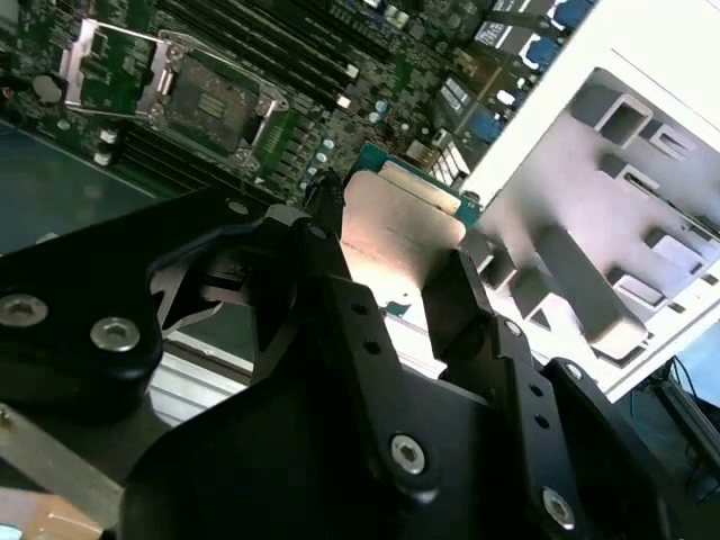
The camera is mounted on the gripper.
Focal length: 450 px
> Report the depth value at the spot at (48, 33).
32.0 cm
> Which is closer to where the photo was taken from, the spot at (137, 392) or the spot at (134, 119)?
the spot at (137, 392)
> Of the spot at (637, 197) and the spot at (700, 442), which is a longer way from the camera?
the spot at (700, 442)
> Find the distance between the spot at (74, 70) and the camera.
27.9 cm
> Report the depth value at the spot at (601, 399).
10.6 cm
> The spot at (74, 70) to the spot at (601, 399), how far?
33.3 cm
